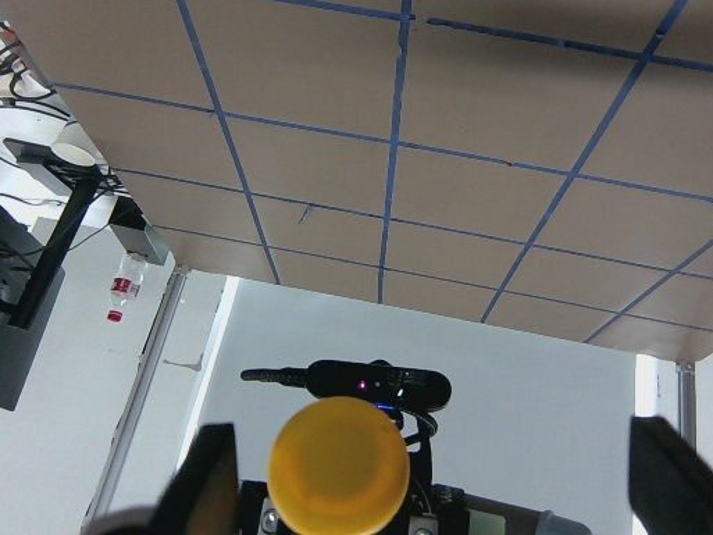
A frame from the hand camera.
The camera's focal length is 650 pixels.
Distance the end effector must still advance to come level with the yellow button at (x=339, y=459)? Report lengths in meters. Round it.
0.10
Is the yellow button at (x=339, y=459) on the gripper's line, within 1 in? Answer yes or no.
no
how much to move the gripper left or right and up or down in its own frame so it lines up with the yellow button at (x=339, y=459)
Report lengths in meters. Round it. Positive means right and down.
[-0.03, 0.06]
